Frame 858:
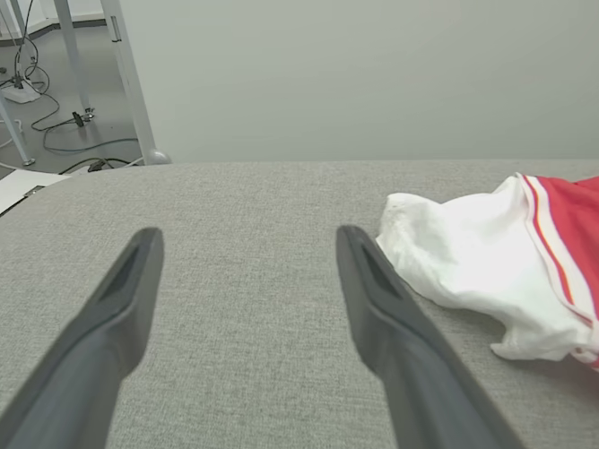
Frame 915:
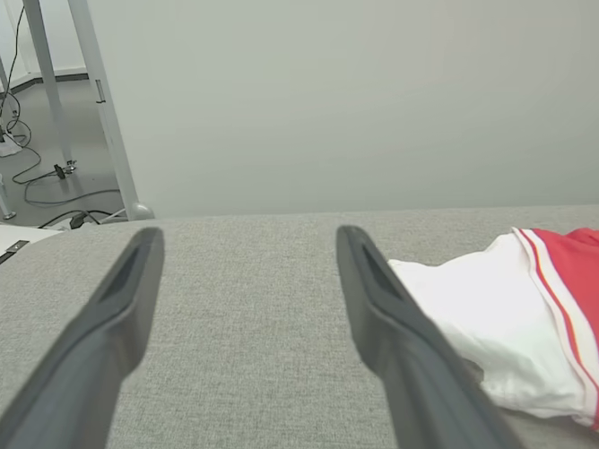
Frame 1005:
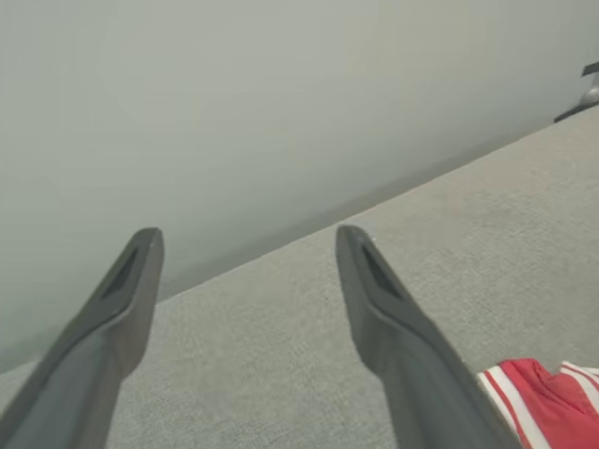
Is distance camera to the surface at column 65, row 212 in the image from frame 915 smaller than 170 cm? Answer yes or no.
Yes
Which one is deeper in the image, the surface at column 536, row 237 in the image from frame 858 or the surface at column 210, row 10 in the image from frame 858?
The surface at column 210, row 10 in the image from frame 858 is deeper.
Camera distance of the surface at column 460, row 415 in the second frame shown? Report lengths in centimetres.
Roughly 6.5 cm.
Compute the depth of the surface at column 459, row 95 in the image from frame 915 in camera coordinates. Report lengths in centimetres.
It's about 58.3 cm away.
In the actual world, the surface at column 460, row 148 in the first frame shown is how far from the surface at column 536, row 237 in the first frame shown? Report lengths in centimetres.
Around 38.1 cm.
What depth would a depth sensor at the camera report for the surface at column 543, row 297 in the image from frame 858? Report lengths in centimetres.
Around 22.7 cm.
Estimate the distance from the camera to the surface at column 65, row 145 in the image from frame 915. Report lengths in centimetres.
Close to 148.6 cm.
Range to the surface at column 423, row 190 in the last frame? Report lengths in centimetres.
48.9 cm, roughly.
